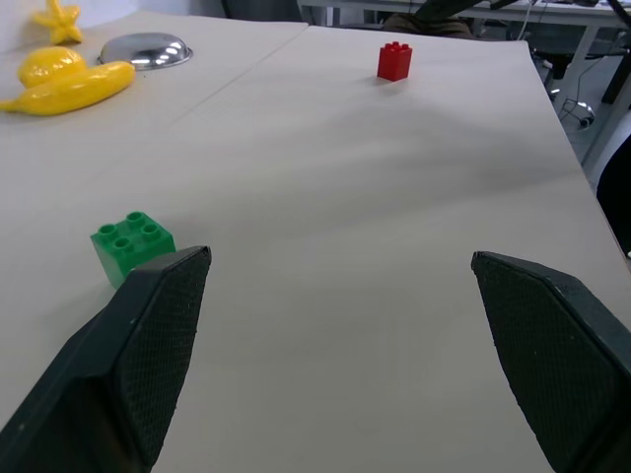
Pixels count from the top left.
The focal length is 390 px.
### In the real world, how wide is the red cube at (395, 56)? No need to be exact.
Width-wise, the red cube at (395, 56) comes in at 4 cm.

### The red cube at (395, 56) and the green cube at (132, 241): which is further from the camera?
Out of the red cube at (395, 56) and the green cube at (132, 241), the one further from the camera is the red cube.

